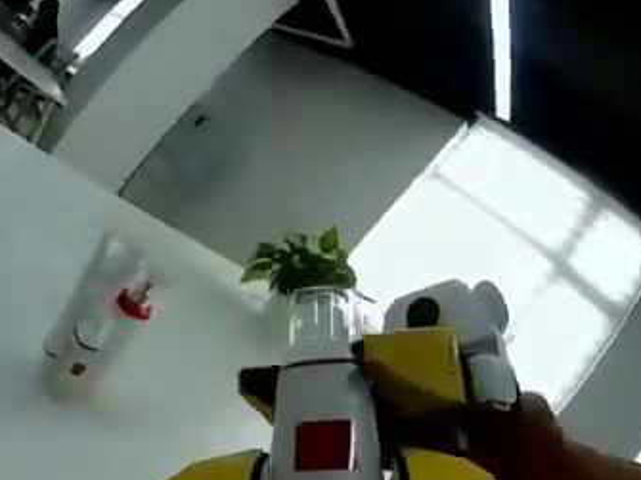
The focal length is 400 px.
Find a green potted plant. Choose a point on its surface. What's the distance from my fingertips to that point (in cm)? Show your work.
Where the fingertips would meet: pixel (313, 423), depth: about 12.4 cm
Green potted plant: pixel (309, 261), depth: about 123.6 cm
Ahead = object depth - fingertip depth = 123.6 - 12.4 = 111.2 cm
Right of the fingertips: about -3.4 cm
Down from the fingertips: about -7.0 cm
Distance = sqrt(ahead^2 + right^2 + down^2) = sqrt(111.2^2 + (-3.4)^2 + (-7.0)^2) = 111.5 cm
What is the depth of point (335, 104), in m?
3.191
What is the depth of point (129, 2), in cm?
454.4
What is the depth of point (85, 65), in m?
2.394
